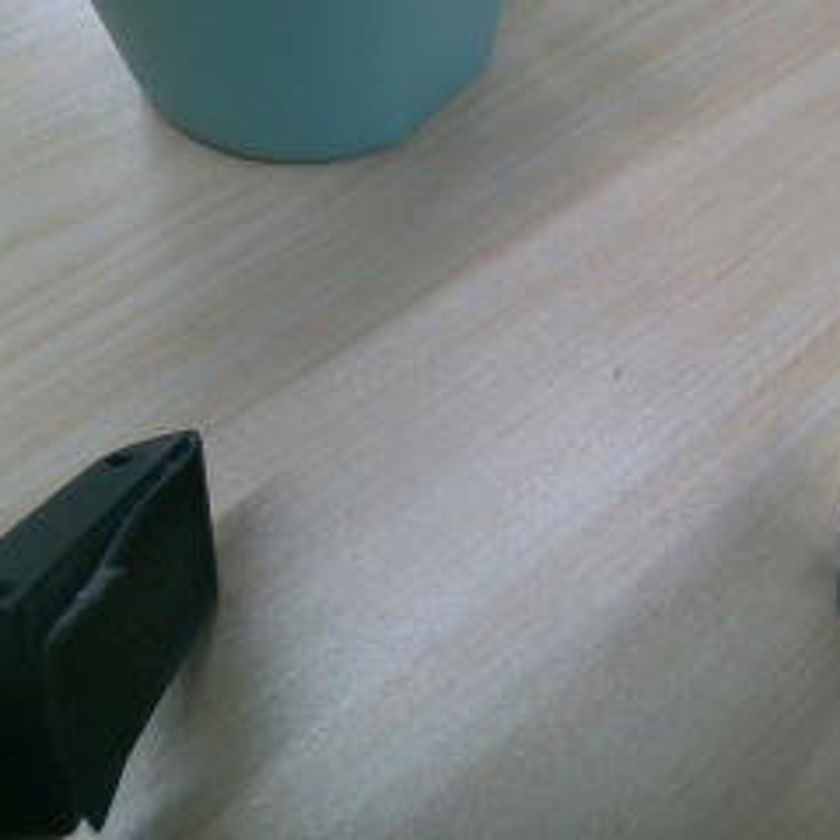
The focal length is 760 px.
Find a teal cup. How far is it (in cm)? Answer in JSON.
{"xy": [292, 78], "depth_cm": 12.6}
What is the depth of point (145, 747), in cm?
9.6
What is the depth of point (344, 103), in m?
0.130
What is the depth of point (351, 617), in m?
0.104
